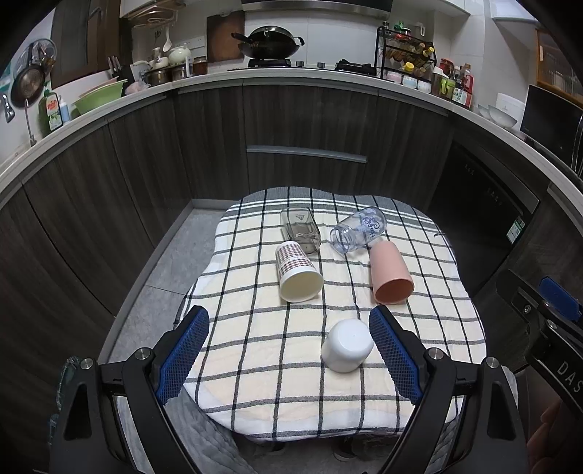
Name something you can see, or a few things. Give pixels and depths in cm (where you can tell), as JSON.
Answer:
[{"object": "clear jar", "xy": [359, 230]}, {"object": "plaid cup", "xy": [297, 272], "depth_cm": 33.6}, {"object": "grey glass", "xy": [301, 230]}, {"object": "white cup", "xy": [347, 345], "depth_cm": 25.8}, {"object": "checked cloth", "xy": [255, 383], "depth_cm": 27.5}]

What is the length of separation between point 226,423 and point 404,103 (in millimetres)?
1180

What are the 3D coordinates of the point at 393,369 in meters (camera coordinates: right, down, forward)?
(0.045, 0.052, 0.078)

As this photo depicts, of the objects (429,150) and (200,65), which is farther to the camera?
(200,65)

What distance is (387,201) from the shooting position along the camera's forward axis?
61.0cm

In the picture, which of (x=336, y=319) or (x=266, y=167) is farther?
(x=266, y=167)

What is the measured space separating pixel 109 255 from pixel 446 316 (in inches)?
41.68

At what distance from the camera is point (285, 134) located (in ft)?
3.145

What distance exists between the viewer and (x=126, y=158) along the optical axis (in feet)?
2.211

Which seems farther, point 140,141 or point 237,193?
point 237,193

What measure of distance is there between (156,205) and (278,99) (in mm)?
758

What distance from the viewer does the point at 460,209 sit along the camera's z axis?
0.750 metres

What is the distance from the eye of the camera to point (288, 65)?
2.893ft

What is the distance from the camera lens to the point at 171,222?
3.658 ft

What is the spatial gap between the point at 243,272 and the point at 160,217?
83.8 cm

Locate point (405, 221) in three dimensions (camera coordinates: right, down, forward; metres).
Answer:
(0.317, -0.071, 0.551)

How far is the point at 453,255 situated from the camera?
46.4cm

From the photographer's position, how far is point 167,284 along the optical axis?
96.0cm
